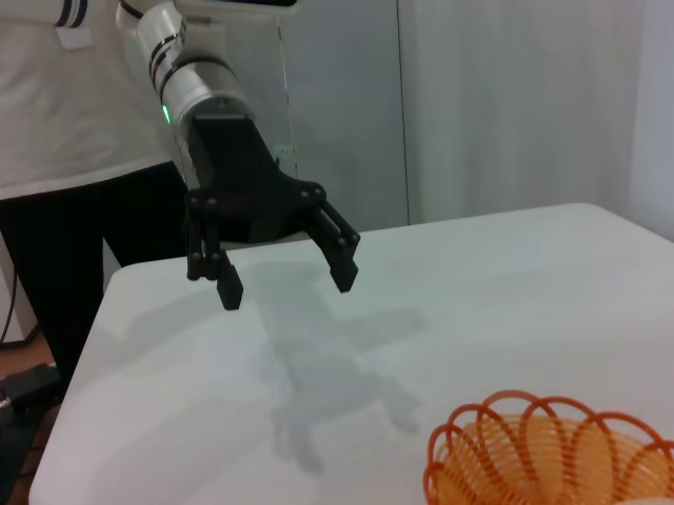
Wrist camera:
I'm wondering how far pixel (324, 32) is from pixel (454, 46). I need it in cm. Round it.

around 37 cm

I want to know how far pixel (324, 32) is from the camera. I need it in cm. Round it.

around 152 cm

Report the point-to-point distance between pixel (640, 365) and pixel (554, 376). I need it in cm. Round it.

around 7 cm

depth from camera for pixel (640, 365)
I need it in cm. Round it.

around 49 cm

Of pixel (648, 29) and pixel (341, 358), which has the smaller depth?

pixel (341, 358)

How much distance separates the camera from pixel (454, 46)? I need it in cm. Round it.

around 129 cm

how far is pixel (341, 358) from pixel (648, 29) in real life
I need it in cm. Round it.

around 54 cm

